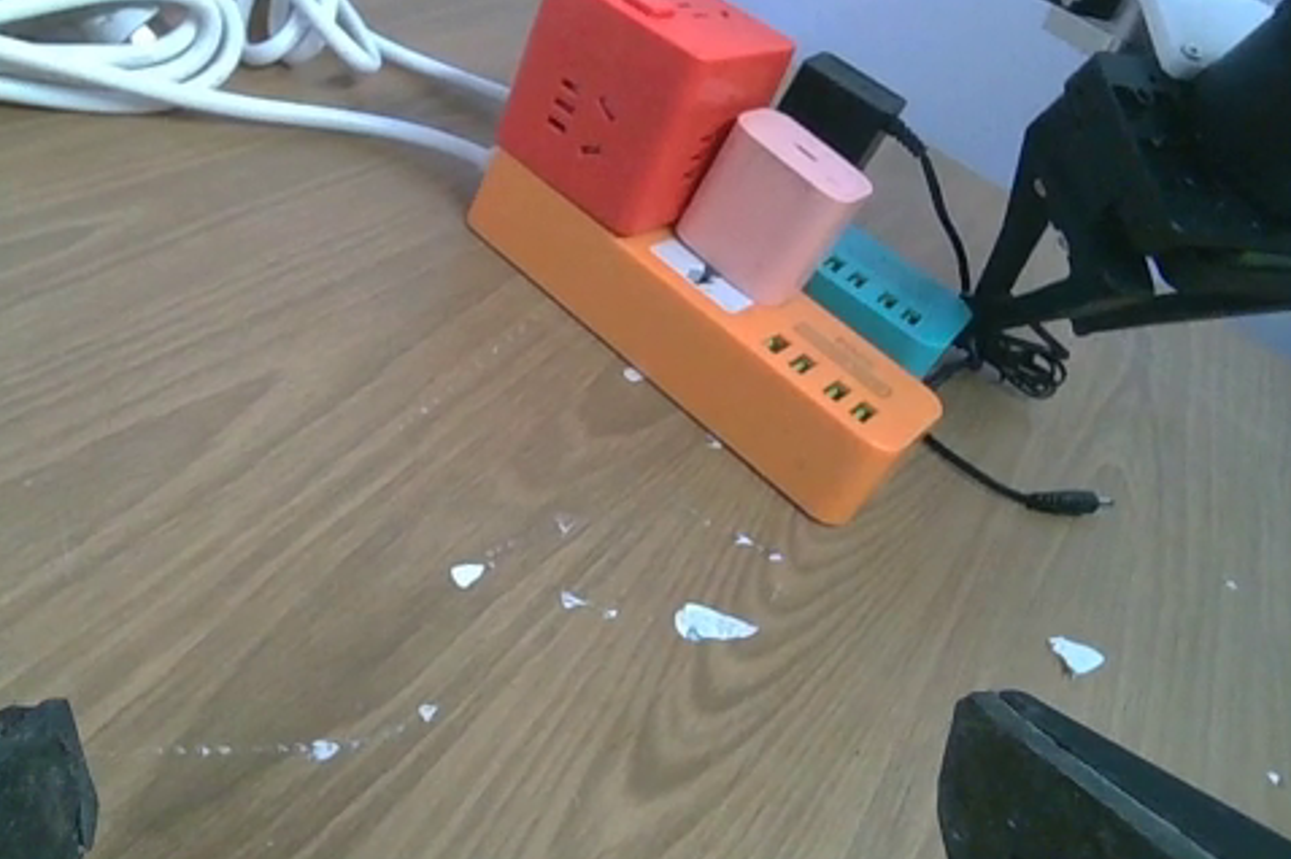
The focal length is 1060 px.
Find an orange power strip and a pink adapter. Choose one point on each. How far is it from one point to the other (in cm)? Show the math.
Orange power strip: at (706, 322), depth ≈ 30.7 cm
Pink adapter: at (768, 201), depth ≈ 30.7 cm
Gap across the image ≈ 3.9 cm
Depth gap = 30.7 − 30.7 = 0.0 cm
Straight-line distance = √(gap across the image² + depth gap²) = √(3.9² + 0.0²) = 3.9 cm
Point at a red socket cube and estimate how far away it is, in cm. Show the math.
Position in the image: (641, 58)
Opposite edges: (535, 19), (718, 148)
Size in the image = √((718 − 535)² + (148 − 19)²) = 224 px
Real size ≈ 6.6 cm
Distance from the camera = focal length × real size ÷ size in the image = 1060 × 6.6 ÷ 224 = 31.2 cm
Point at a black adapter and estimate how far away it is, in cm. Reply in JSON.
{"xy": [841, 98], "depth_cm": 35.2}
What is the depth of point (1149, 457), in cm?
40.4
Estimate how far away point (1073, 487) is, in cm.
36.8
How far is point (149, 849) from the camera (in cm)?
17.8
